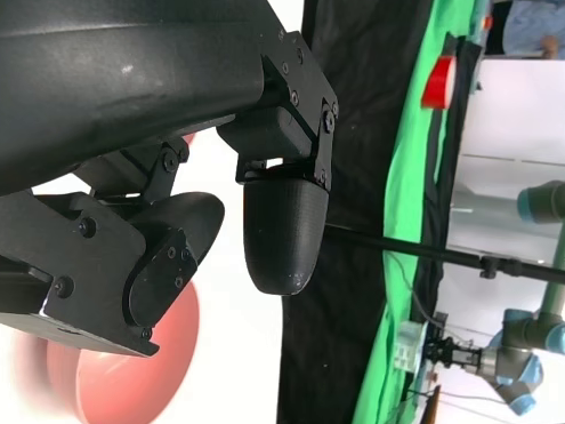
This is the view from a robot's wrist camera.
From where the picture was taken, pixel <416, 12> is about 0.805 m away.
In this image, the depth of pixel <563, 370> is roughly 1.995 m.
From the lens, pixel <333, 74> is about 0.867 m away.
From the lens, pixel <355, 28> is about 0.841 m away.
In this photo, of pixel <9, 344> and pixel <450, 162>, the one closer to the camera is pixel <9, 344>.
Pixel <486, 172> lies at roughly 2.121 m from the camera.
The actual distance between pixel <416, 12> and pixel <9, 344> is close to 0.799 m.
